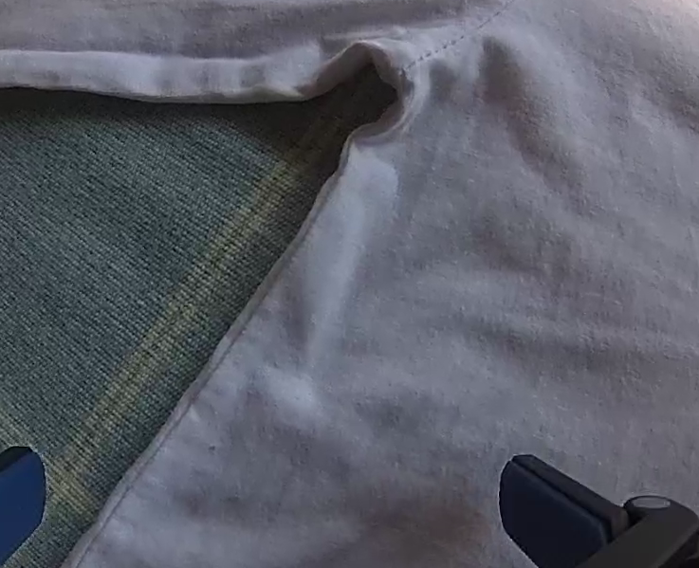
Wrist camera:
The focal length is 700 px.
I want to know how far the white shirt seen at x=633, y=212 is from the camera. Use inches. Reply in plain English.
Seen from the camera, the white shirt seen at x=633, y=212 lies at a depth of 6.7 inches.
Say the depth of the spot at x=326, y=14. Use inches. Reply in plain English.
The z-distance from the camera to the spot at x=326, y=14 is 7.5 inches.
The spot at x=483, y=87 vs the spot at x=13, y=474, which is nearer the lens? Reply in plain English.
Of the spot at x=483, y=87 and the spot at x=13, y=474, the shallower in depth is the spot at x=13, y=474.
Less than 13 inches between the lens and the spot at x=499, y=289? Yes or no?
Yes.
